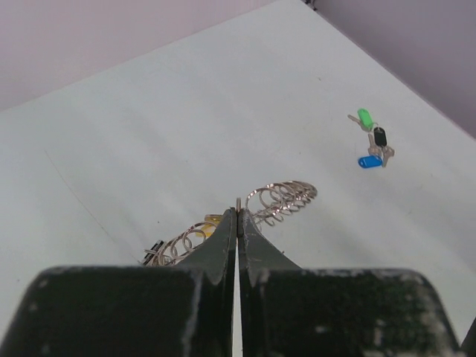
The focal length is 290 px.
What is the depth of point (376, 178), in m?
0.519
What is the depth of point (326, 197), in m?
0.480
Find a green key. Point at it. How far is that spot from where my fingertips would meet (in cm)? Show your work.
Where the fingertips would meet: at (236, 215), depth: about 14.9 cm
Green key: at (366, 119), depth: about 57.9 cm
Forward = object depth - fingertip depth = 57.9 - 14.9 = 43.0 cm
Right of the fingertips: about 25.4 cm
Down from the fingertips: about -14.1 cm
Straight-line distance = sqrt(forward^2 + right^2 + down^2) = sqrt(43.0^2 + 25.4^2 + (-14.1)^2) = 51.9 cm
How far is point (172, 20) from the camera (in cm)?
53.9
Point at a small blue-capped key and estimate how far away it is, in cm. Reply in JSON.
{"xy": [367, 161], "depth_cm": 52.9}
